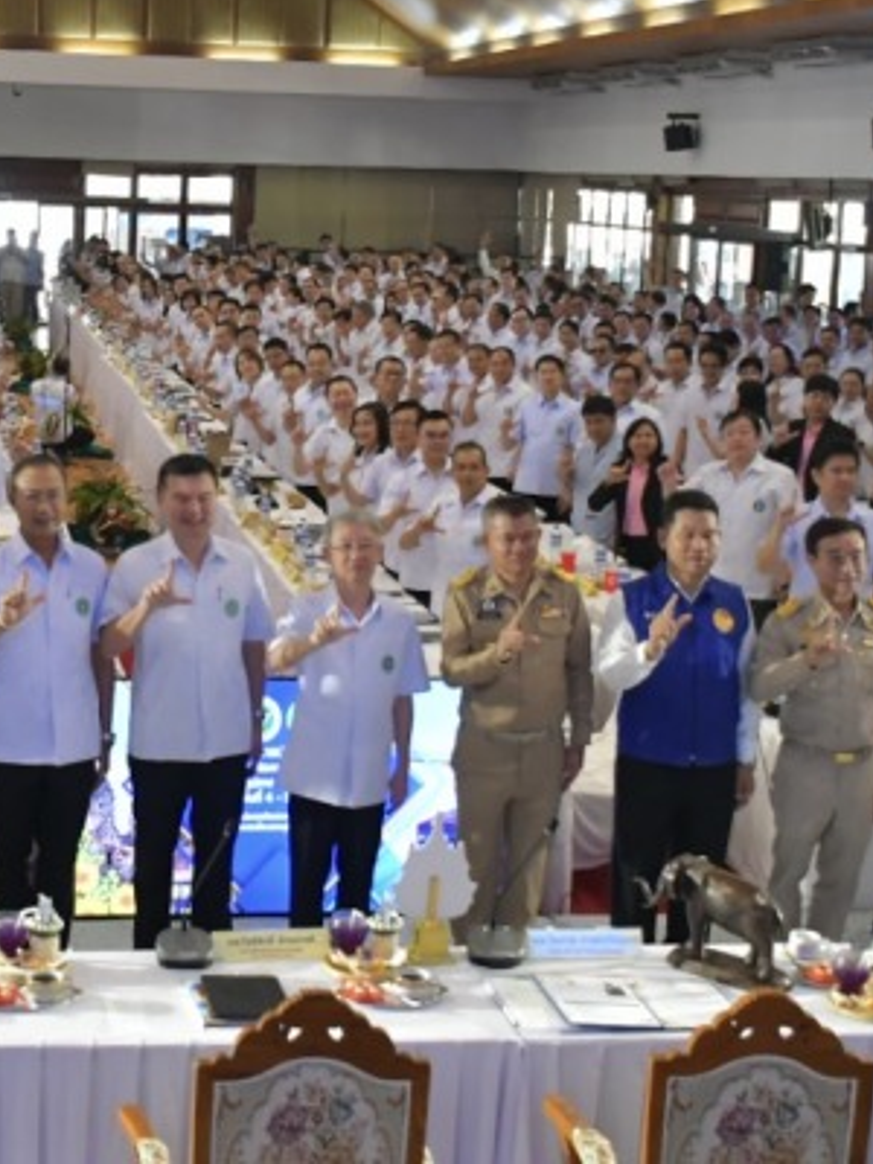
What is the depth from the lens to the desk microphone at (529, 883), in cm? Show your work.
Opposite edges: (550, 815), (517, 964)
Actual size parallel to the image plane ≈ 36.6 cm
Size in pixels = √((550 - 517)² + (964 - 815)²) = 153 px
Focal length ≈ 2370 px
Depth = focal length × actual size / size in pixels = 2370 × 36.6 / 153 = 566.9 cm
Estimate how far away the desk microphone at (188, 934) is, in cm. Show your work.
Opposite edges: (228, 823), (202, 967)
Actual size parallel to the image plane ≈ 34.3 cm
Size in pixels = √((228 - 202)² + (967 - 823)²) = 146 px
Depth = focal length × actual size / size in pixels = 2370 × 34.3 / 146 = 556.8 cm
